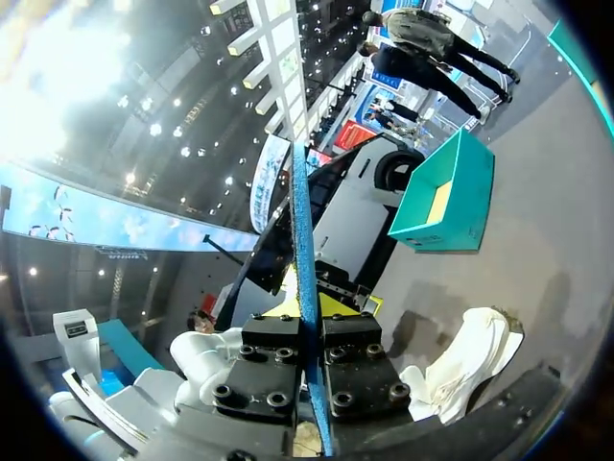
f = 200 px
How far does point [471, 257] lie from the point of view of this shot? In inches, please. about 15 in
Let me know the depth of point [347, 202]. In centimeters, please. about 270 cm
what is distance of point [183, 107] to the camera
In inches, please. about 161 in
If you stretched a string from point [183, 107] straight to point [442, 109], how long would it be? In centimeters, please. about 649 cm
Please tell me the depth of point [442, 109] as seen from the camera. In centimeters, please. about 334 cm
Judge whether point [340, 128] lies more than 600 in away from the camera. no
